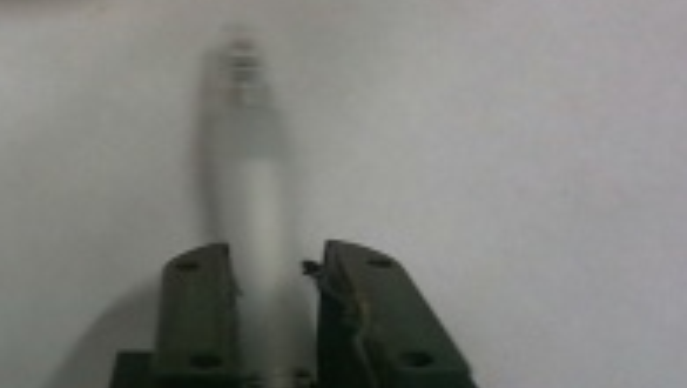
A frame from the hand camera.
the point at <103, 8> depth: 12.3 centimeters
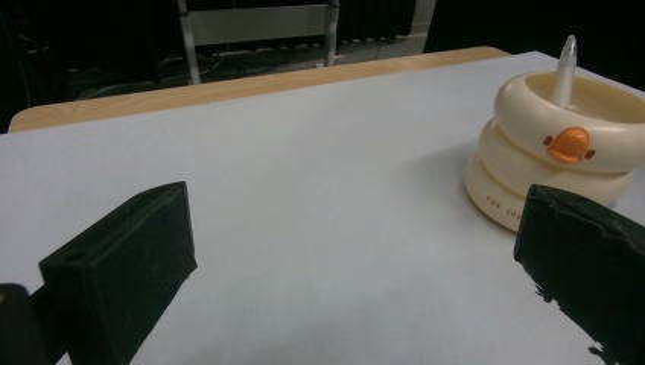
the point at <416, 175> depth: 30.0 centimeters
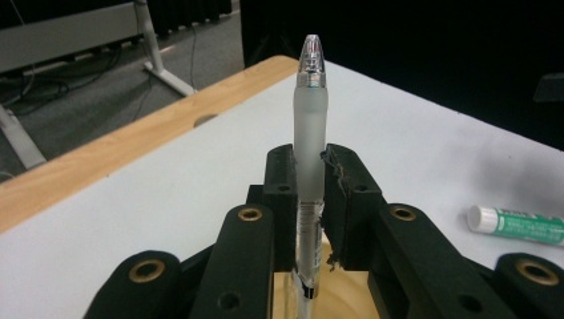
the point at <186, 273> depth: 6.3 centimeters
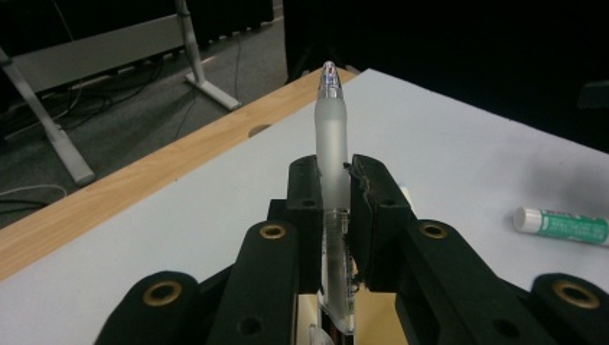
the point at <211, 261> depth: 29.5 centimeters
